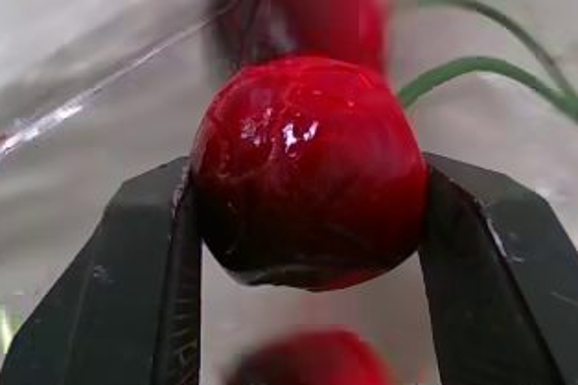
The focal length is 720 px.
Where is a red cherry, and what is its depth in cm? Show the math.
Position in the image: (308, 164)
Opposite edges: (192, 174), (426, 174)
Size in the image = 426 - 192 = 234 px
True size ≈ 2.9 cm
Depth = focal length · true size / size in the image = 720 · 2.9 / 234 = 8.9 cm
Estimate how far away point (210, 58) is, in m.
0.143
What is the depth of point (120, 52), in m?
0.144
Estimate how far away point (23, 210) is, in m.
0.144
